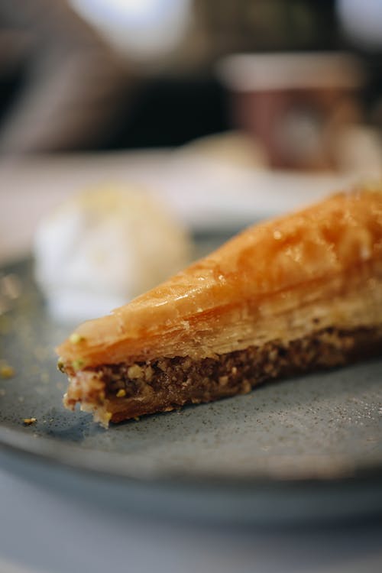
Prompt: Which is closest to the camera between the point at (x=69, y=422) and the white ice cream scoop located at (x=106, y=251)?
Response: the point at (x=69, y=422)

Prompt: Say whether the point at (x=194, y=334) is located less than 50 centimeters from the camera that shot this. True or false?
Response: true

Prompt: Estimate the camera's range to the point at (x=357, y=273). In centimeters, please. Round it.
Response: around 24 centimeters

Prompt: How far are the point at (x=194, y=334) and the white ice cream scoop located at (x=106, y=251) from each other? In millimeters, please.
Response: around 79 millimeters

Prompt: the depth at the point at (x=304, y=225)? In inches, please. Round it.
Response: around 10 inches

